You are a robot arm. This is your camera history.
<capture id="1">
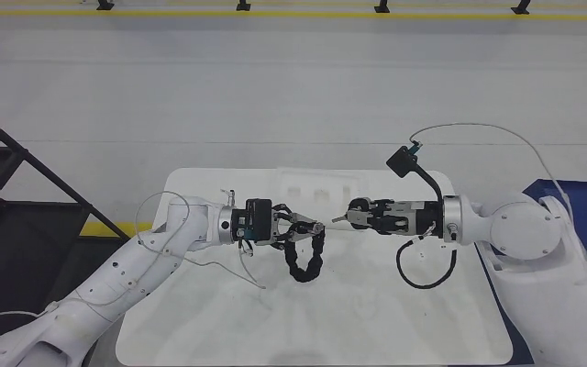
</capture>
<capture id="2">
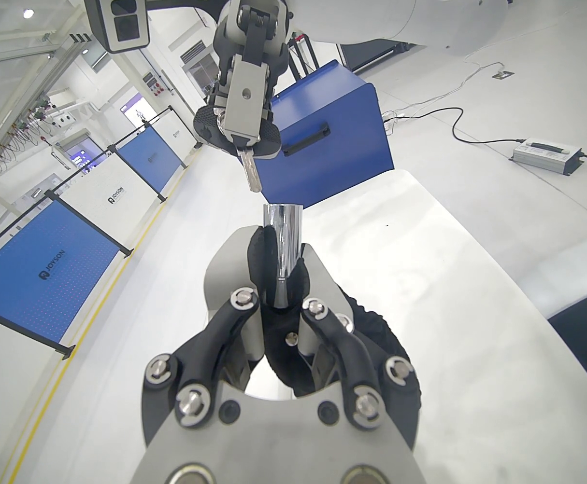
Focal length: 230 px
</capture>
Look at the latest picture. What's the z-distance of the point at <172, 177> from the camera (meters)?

4.80

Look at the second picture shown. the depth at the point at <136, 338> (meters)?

1.72

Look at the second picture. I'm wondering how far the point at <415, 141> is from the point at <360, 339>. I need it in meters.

2.12

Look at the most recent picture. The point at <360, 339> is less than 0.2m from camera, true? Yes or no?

Yes.

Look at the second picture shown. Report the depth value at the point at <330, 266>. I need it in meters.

0.52

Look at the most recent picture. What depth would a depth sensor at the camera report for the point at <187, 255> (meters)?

2.25

